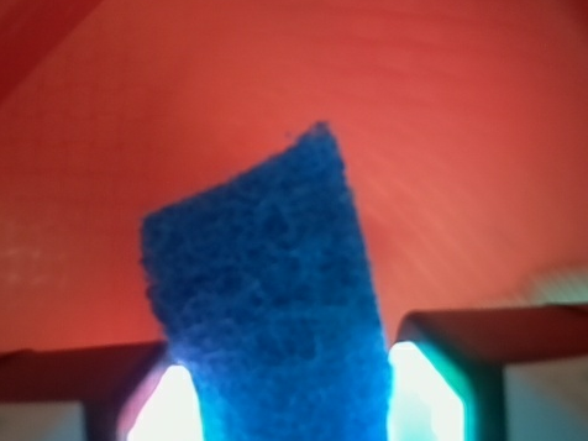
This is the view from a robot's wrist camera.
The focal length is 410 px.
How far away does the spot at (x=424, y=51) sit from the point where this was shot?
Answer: About 11.5 cm.
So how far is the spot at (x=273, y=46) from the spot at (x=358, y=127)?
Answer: I get 3.4 cm.
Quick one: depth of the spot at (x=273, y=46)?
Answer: Estimated at 11.5 cm.
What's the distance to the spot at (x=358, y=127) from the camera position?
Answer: Its depth is about 11.9 cm.
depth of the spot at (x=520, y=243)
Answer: It's roughly 12.4 cm from the lens.
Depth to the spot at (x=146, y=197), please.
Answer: Looks like 12.2 cm.
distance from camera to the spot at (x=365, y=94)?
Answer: 11.7 cm, roughly.
